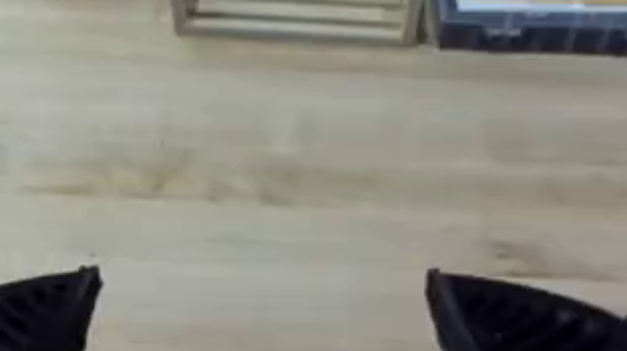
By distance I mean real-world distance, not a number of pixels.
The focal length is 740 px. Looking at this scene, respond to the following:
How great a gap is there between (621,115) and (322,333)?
0.915 ft

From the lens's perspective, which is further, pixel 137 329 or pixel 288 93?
pixel 288 93

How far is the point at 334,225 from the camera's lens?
456 mm

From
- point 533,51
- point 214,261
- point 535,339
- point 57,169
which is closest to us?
point 535,339

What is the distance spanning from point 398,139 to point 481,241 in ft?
0.312

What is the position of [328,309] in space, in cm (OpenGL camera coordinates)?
(0.8, -7.7, -41.6)

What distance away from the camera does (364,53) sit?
0.568 m

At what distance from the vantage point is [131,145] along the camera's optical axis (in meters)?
0.491

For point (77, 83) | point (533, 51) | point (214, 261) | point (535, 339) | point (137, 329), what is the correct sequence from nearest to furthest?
point (535, 339), point (137, 329), point (214, 261), point (77, 83), point (533, 51)

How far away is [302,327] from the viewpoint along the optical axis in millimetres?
407

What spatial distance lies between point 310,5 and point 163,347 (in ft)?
0.968

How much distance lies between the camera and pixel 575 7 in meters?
0.552

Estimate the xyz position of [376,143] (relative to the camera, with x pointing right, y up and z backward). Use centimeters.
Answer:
(4.2, 2.1, -50.5)

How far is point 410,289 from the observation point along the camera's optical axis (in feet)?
1.407

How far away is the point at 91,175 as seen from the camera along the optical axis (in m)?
0.471

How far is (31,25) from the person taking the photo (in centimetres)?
56.9

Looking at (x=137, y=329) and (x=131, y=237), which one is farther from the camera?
(x=131, y=237)

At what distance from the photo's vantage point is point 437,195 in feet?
1.564

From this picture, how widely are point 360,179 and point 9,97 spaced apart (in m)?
0.257

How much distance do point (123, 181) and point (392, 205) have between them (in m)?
0.173

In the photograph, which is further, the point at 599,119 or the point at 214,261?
the point at 599,119

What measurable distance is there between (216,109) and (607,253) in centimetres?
26.9

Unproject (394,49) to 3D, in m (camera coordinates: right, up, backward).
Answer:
(0.061, 0.095, -0.571)
